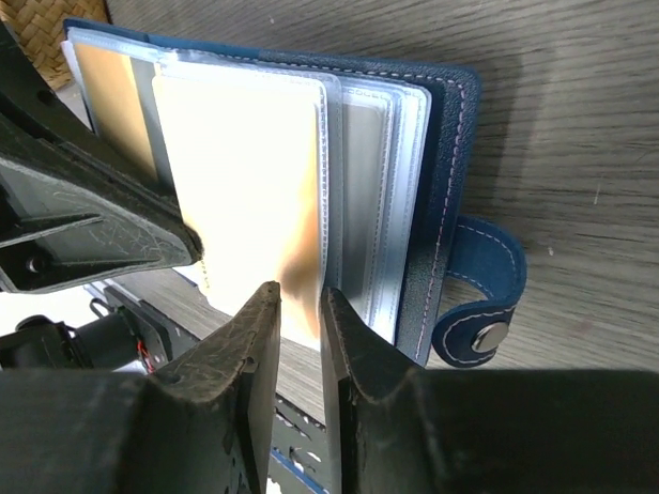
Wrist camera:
The card holder at (430,232) lies to the gripper's right.
